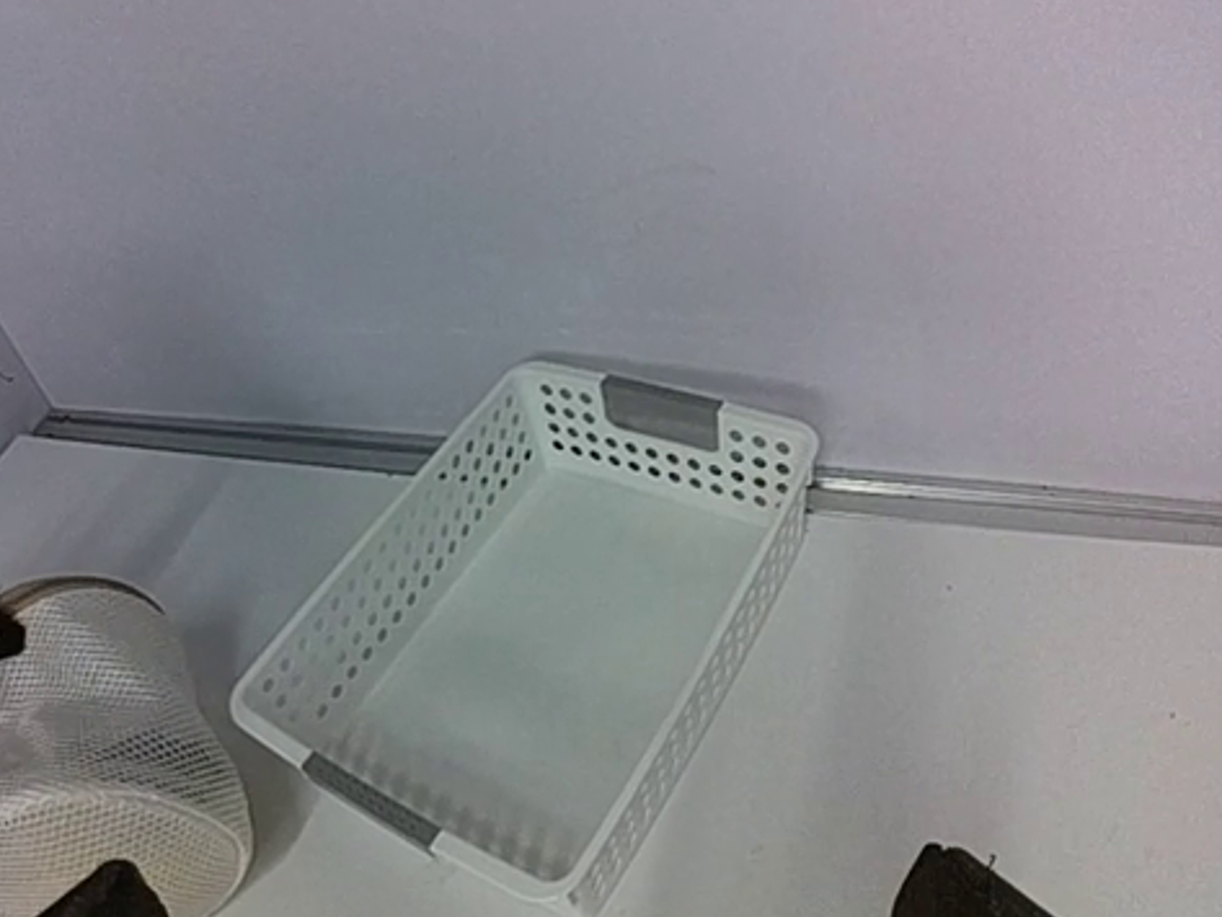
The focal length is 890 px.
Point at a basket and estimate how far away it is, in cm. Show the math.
Pixel: (507, 675)
Opposite edges: (388, 509), (720, 699)
Size in the image = √((720 - 388)² + (699 - 509)²) = 383 px
Real size ≈ 21.4 cm
Distance = focal length × real size / size in the image = 890 × 21.4 / 383 = 49.7 cm
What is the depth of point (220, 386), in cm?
75.0
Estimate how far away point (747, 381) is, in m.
0.559
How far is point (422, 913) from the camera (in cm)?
41.0
